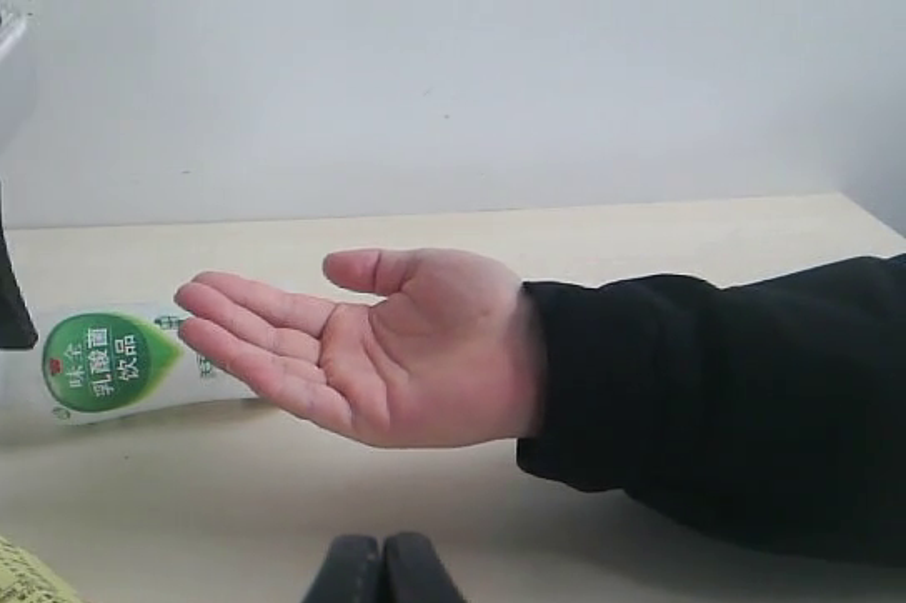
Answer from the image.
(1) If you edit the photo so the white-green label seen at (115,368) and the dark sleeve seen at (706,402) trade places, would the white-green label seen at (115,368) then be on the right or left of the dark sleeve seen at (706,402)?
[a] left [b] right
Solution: b
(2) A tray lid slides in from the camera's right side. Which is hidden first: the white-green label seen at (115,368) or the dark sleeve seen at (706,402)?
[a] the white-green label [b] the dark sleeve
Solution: b
